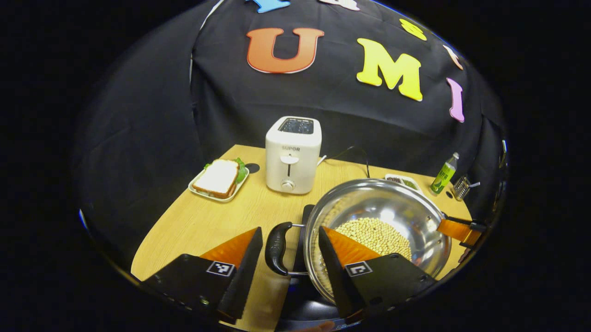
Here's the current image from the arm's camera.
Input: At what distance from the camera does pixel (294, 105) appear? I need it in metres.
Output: about 0.518 metres
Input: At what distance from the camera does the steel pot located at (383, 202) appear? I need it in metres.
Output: about 0.226 metres
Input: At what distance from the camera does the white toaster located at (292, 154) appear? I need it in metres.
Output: about 0.286 metres
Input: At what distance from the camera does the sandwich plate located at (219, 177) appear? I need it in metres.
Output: about 0.317 metres
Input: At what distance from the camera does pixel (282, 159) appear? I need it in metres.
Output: about 0.290 metres
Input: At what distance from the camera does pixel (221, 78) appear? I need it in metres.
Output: about 0.434 metres
